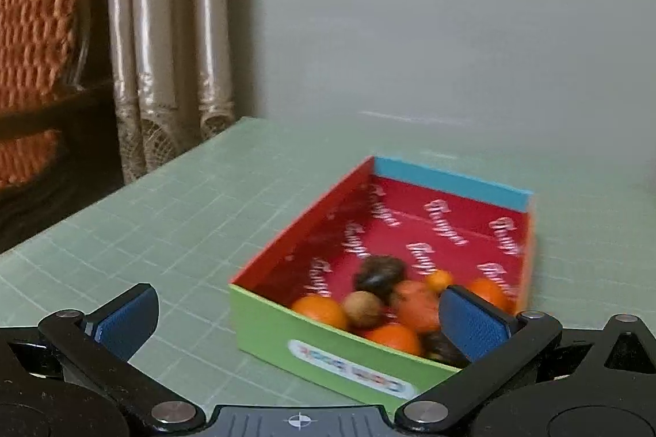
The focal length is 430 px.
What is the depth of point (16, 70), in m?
0.804
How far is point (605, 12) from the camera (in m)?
0.457
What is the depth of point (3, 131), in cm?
55.6
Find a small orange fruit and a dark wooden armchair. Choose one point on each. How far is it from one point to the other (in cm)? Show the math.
Small orange fruit: at (327, 307), depth ≈ 26.3 cm
Dark wooden armchair: at (1, 138), depth ≈ 55.5 cm
Difference in the image plane ≈ 50.9 cm
Depth difference = 55.5 − 26.3 = 29.2 cm
Straight-line distance = √(difference in the image plane² + depth difference²) = √(50.9² + 29.2²) = 58.7 cm
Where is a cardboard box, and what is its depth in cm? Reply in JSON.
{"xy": [468, 227], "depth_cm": 39.9}
